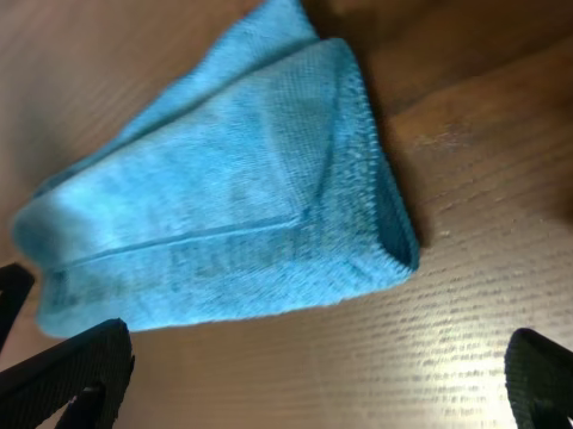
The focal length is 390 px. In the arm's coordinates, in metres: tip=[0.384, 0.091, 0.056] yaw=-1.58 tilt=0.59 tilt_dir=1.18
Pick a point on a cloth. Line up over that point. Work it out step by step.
Cloth: at (228, 218)
Spot straight below the gripper: (391, 286)
Error right in the picture ≈ -0.080 m
Error up in the picture ≈ 0.013 m
Picture right, in the arm's axes = (cos(yaw), sin(yaw)) = (cos(-1.58), sin(-1.58)) = (-0.009, -1.000)
Picture up, in the arm's axes = (-sin(yaw), cos(yaw)) = (1.000, -0.009)
Move = error right × picture right + error up × picture up = -0.080 × (-0.009, -1.000) + 0.013 × (1.000, -0.009) = (0.014, 0.080) m
Goal = tip + move = (0.384, 0.091) + (0.014, 0.080) = (0.398, 0.171) m
Length of the move = √(0.014² + 0.080²) = 0.081 m
Lined up before the move (within 0.02 m)? 0.081 ≥ 0.02, so no
